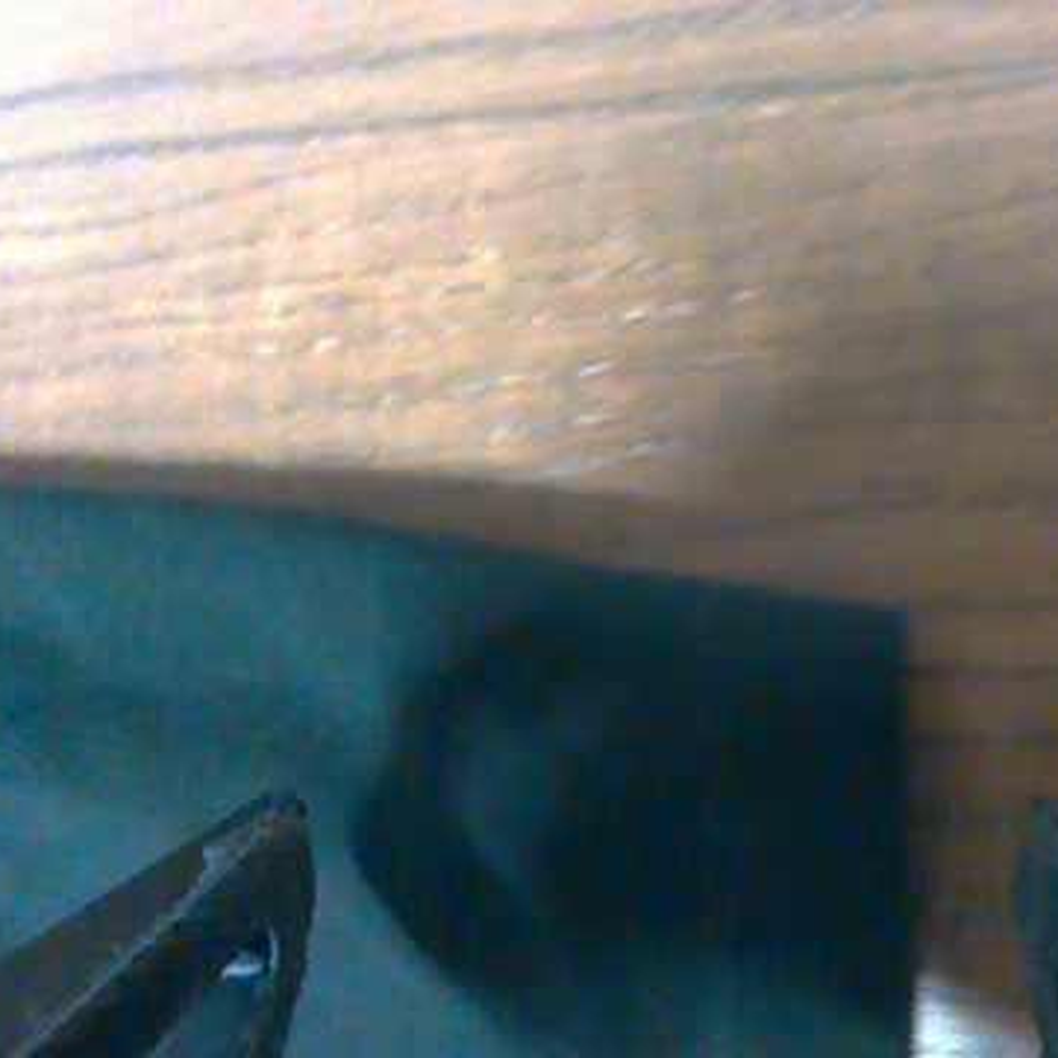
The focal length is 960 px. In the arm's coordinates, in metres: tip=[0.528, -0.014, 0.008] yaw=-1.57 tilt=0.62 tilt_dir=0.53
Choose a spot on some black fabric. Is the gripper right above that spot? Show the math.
Black fabric: pixel (586, 747)
Spot straight below the gripper: (711, 839)
Gap right in the picture ≈ -0.016 m
Gap up in the picture ≈ 0.010 m
Picture right, in the arm's axes = (cos(yaw), sin(yaw)) = (cos(-1.57), sin(-1.57)) = (0.001, -1.000)
Picture up, in the arm's axes = (-sin(yaw), cos(yaw)) = (1.000, 0.001)
Move = gap right · picture right + gap up · picture up = -0.016 · (0.001, -1.000) + 0.010 · (1.000, 0.001) = (0.010, 0.016) m
Goal = tip + move = (0.528, -0.014) + (0.010, 0.016) = (0.538, 0.002) m
Length of the move = √(0.010² + 0.016²) = 0.019 m
Lined up (within 0.02 m)? 0.019 < 0.02, so yes
